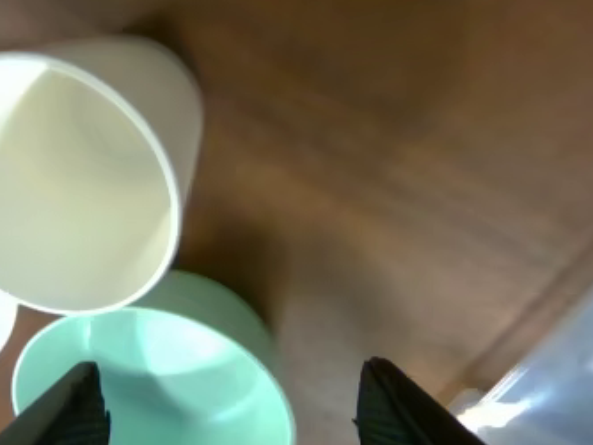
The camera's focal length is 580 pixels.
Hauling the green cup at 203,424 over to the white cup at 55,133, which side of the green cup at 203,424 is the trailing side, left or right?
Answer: right
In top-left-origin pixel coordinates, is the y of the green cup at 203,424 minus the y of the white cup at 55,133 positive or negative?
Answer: positive
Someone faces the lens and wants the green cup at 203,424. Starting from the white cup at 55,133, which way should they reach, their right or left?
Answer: left
